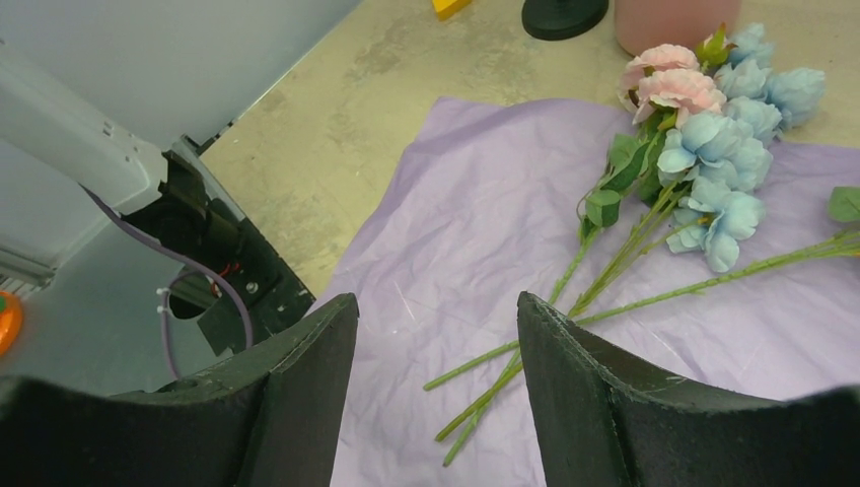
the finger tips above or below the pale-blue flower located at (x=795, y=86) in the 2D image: Below.
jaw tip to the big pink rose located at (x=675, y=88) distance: 34.9 centimeters.
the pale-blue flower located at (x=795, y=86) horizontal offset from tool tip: 30.9 centimeters to the right.
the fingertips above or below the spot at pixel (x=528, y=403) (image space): Above.
